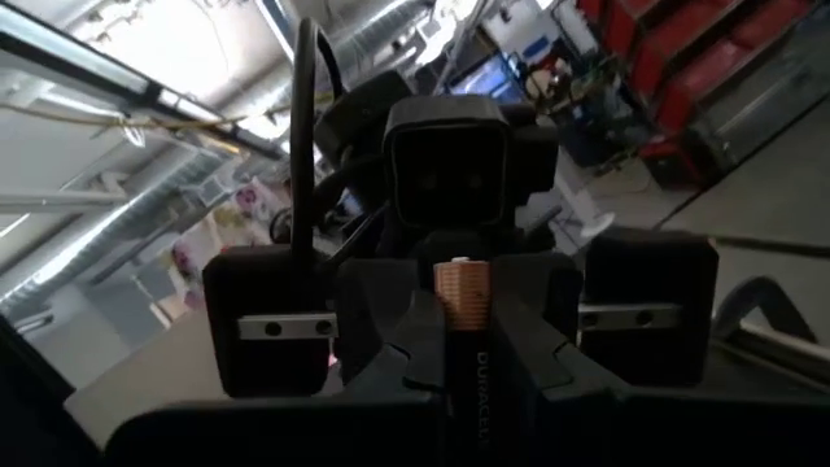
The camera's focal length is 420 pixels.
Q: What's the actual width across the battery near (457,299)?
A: About 1.2 cm across.
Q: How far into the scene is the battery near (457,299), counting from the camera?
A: That's 9.4 cm.
